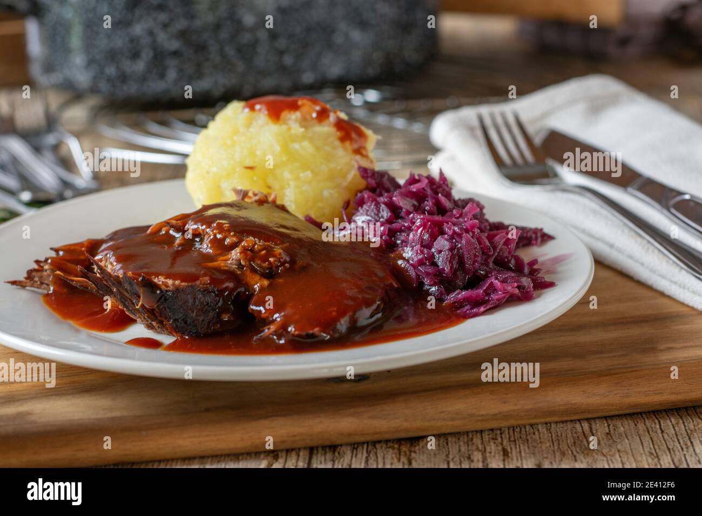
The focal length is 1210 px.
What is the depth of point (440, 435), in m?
0.415
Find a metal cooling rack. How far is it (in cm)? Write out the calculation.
Pixel: (360, 107)
Opposite edges: (97, 129), (473, 101)
Size in pixels = √((473 − 97)² + (129 − 101)²) = 377 px
Real size ≈ 25.8 cm
Distance = focal length × real size / size in pixels = 1210 × 25.8 / 377 = 82.8 cm
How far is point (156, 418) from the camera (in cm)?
40.4
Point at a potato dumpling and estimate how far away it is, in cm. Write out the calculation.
Pixel: (281, 154)
Opposite edges: (191, 154), (372, 157)
Size in pixels = √((372 − 191)² + (157 − 154)²) = 181 px
Real size ≈ 8.0 cm
Distance = focal length × real size / size in pixels = 1210 × 8.0 / 181 = 53.5 cm
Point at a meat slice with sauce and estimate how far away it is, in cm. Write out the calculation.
Pixel: (230, 275)
Opposite edges: (14, 283), (396, 283)
Size in pixels = 396 − 14 = 382 px
Real size ≈ 13.3 cm
Distance = focal length × real size / size in pixels = 1210 × 13.3 / 382 = 42.1 cm
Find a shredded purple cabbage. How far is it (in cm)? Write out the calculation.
Pixel: (449, 243)
Opposite edges: (360, 192), (533, 291)
Size in pixels = √((533 − 360)² + (291 − 192)²) = 199 px
Real size ≈ 7.5 cm
Distance = focal length × real size / size in pixels = 1210 × 7.5 / 199 = 45.6 cm
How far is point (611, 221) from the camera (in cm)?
53.3
